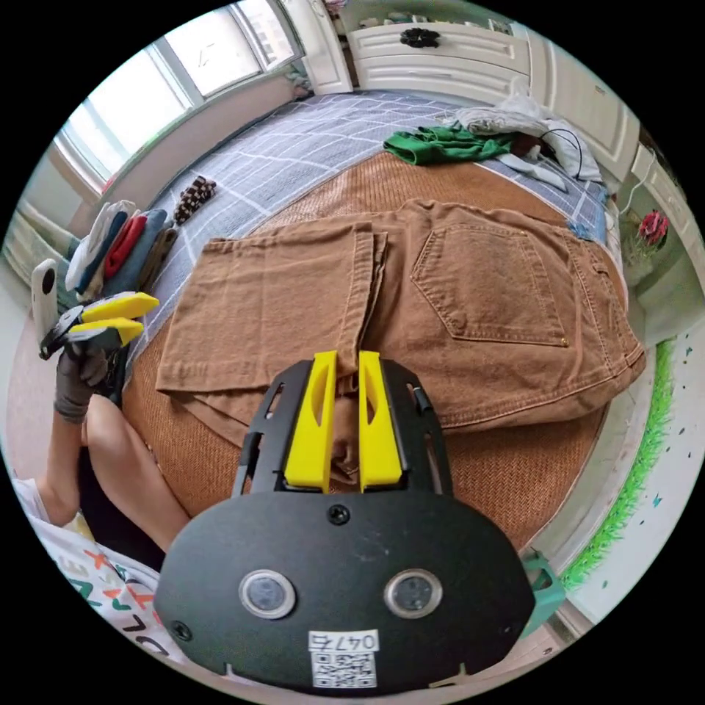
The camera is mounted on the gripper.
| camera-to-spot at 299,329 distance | 249 mm |
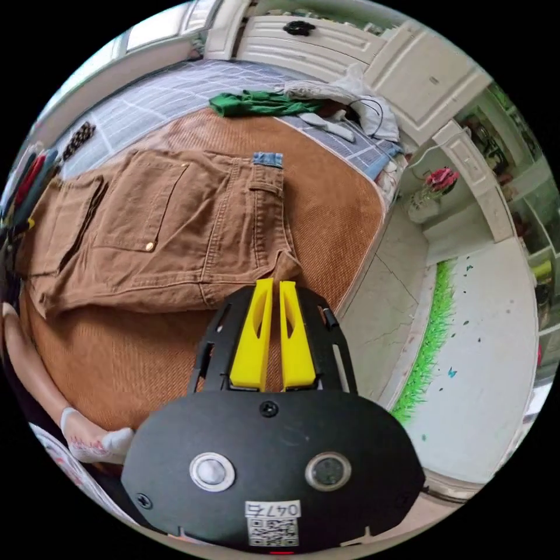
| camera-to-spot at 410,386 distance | 696 mm |
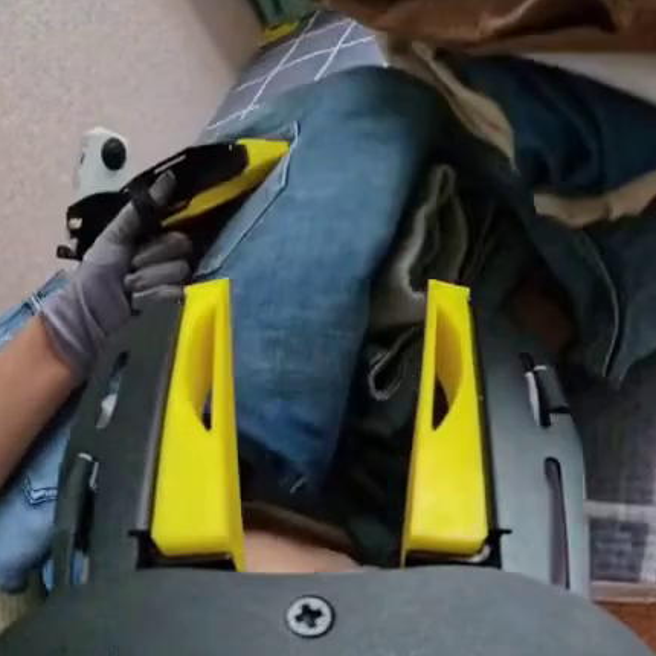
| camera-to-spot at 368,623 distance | 47 mm |
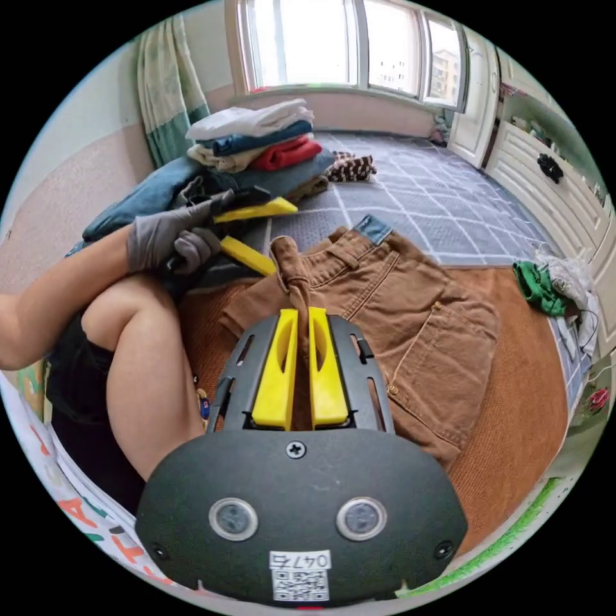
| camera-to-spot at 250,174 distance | 323 mm |
